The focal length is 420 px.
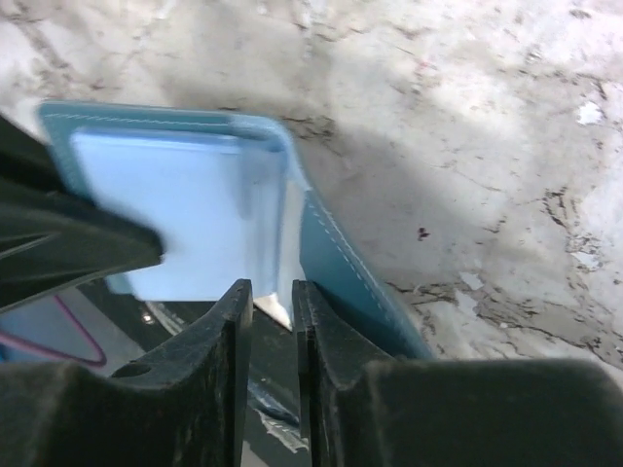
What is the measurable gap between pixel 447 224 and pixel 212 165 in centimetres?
8.8

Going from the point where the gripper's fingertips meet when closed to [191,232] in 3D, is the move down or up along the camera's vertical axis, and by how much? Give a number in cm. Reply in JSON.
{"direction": "up", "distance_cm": 2.0}

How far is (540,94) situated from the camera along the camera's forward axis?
129 millimetres

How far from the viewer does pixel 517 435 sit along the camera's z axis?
0.03 metres

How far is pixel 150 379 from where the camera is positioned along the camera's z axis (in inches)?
2.52

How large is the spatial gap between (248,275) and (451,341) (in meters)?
0.09

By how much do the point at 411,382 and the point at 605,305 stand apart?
0.14 metres

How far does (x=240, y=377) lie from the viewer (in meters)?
0.10

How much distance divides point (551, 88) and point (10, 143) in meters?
0.18

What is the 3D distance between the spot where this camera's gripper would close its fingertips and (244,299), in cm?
2.7

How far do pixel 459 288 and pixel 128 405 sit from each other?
14.7 centimetres

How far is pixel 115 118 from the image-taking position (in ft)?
0.41

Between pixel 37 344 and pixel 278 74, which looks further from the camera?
pixel 37 344

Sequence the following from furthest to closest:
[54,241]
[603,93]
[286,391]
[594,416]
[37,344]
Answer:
[37,344] > [286,391] > [54,241] > [603,93] > [594,416]

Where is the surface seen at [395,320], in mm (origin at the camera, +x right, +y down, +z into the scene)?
(22, 23, 110)

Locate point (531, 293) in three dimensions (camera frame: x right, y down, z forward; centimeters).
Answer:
(7.7, 2.1, 15.1)

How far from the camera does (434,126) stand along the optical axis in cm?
15.0

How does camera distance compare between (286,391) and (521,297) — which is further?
(286,391)

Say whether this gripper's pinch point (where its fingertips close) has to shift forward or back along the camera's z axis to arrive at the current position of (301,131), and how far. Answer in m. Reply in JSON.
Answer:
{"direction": "forward", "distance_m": 0.034}

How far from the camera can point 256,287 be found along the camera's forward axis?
6.92 inches

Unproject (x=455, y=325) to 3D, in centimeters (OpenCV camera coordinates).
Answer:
(5.8, 3.7, 17.3)

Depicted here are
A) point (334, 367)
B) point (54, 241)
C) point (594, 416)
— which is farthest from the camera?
point (54, 241)

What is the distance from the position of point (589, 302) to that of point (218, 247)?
0.424 feet

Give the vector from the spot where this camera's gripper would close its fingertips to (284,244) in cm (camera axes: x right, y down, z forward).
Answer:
(0.4, -1.5, 0.4)

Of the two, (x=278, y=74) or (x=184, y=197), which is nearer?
(x=184, y=197)

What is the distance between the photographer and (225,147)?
125mm

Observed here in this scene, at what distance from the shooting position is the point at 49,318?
18.43 inches
